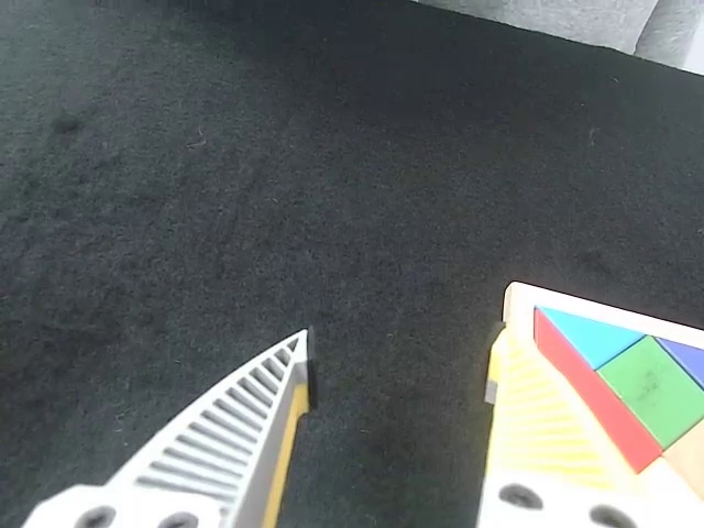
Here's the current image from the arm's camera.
viewer distance to the point at column 565, row 229: 25 cm
range to the point at column 413, row 331: 21 cm
depth of the point at column 271, row 387: 11 cm
the point at column 592, row 294 depth value: 23 cm
sensor-to-point at column 154, row 375 distance: 19 cm
the point at column 48, row 76 depth (from camera): 27 cm
3D dist the point at column 413, row 331 to the point at column 592, row 294: 9 cm
